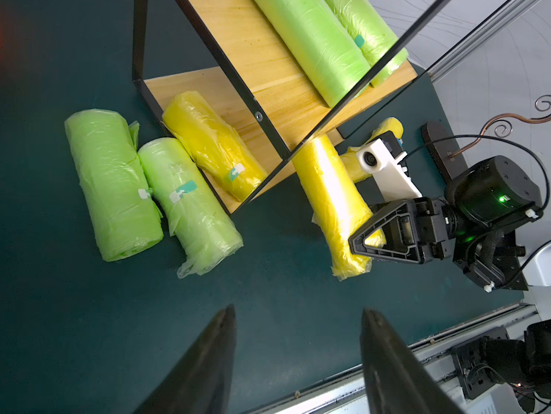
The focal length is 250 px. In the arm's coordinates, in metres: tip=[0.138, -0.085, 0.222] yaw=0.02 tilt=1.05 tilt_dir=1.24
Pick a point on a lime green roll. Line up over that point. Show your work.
Lime green roll: pixel (125, 215)
Where the gripper would land: (195, 323)
Offset right in the image ≈ -0.082 m
Offset up in the image ≈ 0.081 m
Image right, in the arm's axes = (cos(yaw), sin(yaw)) = (cos(0.02), sin(0.02)) = (1.000, 0.020)
Image up, in the arm's axes = (-sin(yaw), cos(yaw)) = (-0.020, 1.000)
Move = offset right × image right + offset up × image up = -0.082 × (1.000, 0.020) + 0.081 × (-0.020, 1.000) = (-0.084, 0.079) m
New position = tip + move = (0.138, -0.085) + (-0.084, 0.079) = (0.054, -0.006) m
Distance to move = √((-0.084)² + 0.079²) = 0.115 m
Lined up to begin with (within 0.02 m)? 0.115 ≥ 0.02, so no
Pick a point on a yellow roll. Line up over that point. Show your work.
Yellow roll: pixel (212, 143)
Where the gripper would land: (195, 323)
Offset right in the image ≈ -0.022 m, ignoring height (the point only appears right of the landing spot because of the viewpoint)
Offset up in the image ≈ 0.166 m
Image right, in the arm's axes = (cos(yaw), sin(yaw)) = (cos(0.02), sin(0.02)) = (1.000, 0.020)
Image up, in the arm's axes = (-sin(yaw), cos(yaw)) = (-0.020, 1.000)
Move = offset right × image right + offset up × image up = -0.022 × (1.000, 0.020) + 0.166 × (-0.020, 1.000) = (-0.025, 0.166) m
New position = tip + move = (0.138, -0.085) + (-0.025, 0.166) = (0.113, 0.081) m
Distance to move = √((-0.025)² + 0.166²) = 0.168 m
Lined up to begin with (within 0.02 m)? 0.168 ≥ 0.02, so no
